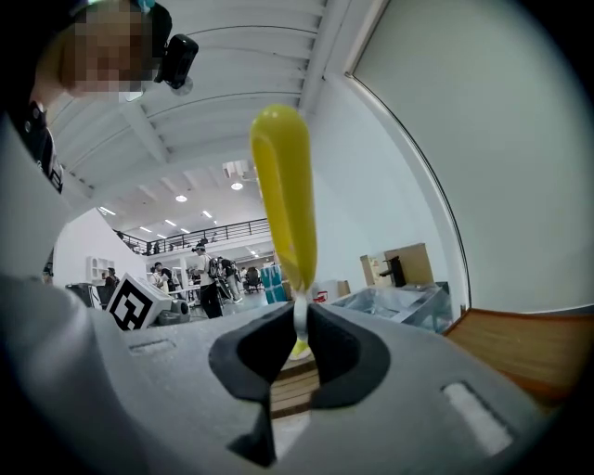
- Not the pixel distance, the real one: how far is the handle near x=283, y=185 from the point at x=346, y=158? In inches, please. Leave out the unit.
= 51.4
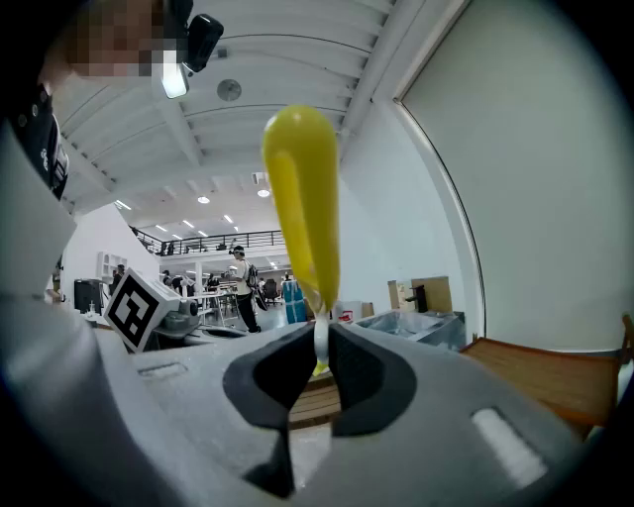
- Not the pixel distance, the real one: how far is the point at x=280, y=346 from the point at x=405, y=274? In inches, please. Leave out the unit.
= 50.5
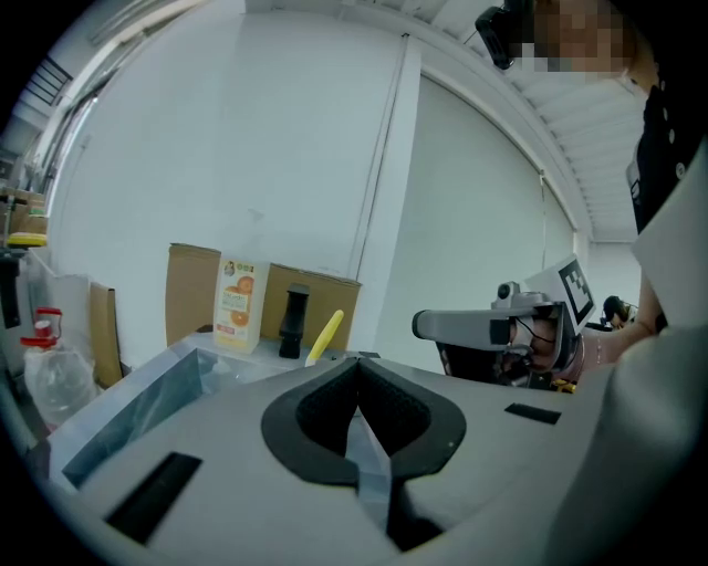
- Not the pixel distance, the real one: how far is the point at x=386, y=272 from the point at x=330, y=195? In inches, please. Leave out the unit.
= 12.0
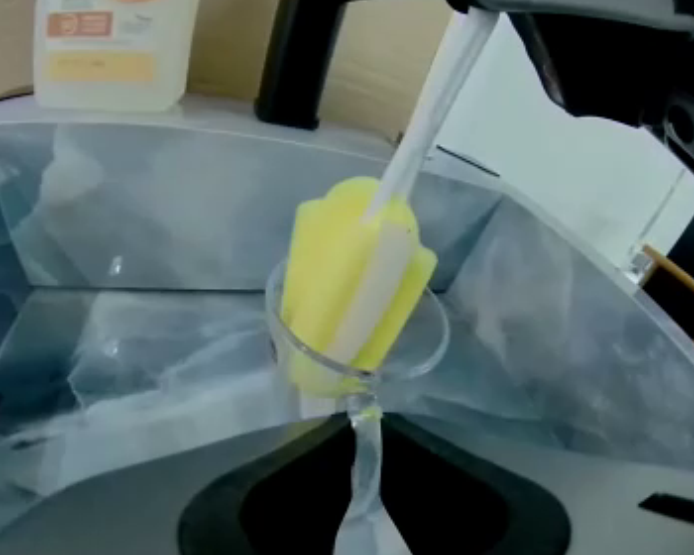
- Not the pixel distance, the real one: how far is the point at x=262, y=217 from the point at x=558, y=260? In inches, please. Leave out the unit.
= 9.2
